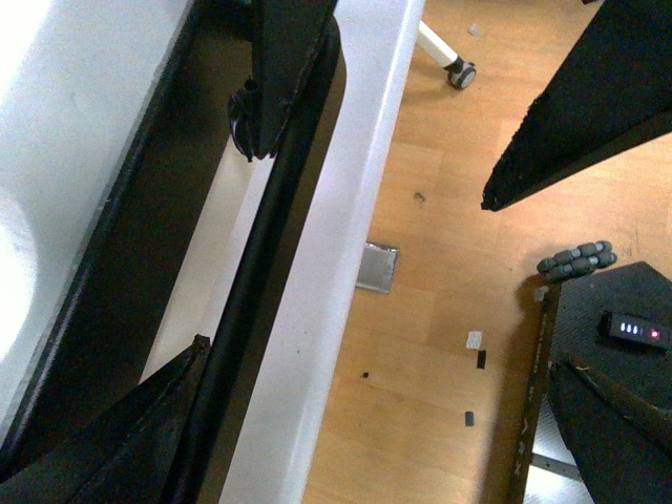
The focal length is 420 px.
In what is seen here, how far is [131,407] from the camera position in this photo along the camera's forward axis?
0.08 m

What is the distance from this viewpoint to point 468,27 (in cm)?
103.2

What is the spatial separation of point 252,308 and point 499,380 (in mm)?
886

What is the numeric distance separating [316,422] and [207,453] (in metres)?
0.15

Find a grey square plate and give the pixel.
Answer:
[377,267]

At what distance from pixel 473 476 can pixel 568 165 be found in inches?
35.54

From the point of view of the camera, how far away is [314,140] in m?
0.10

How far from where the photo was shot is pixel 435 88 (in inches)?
39.93

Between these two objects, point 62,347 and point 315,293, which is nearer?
point 62,347

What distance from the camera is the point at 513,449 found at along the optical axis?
831 mm

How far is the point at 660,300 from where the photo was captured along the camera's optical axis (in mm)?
718

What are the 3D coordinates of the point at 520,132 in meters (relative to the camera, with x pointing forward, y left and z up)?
(0.113, -0.050, 0.034)

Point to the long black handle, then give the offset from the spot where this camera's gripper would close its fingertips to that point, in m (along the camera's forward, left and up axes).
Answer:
(245,289), offset (-0.010, 0.029, 0.015)

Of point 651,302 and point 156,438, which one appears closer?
point 156,438

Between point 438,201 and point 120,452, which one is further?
point 438,201

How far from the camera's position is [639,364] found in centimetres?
69.7

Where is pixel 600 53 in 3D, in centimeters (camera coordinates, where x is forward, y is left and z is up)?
(9.6, -6.1, 4.7)

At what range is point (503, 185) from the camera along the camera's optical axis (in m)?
0.12

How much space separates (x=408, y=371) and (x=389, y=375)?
44 millimetres
